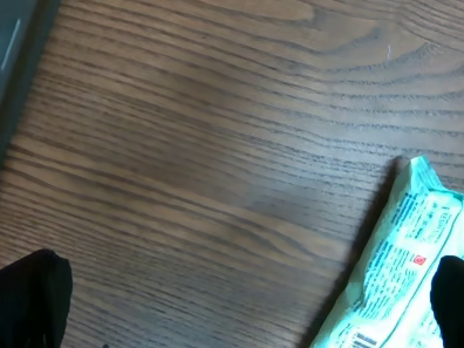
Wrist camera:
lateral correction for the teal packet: Right
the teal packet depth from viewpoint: 18.1 cm
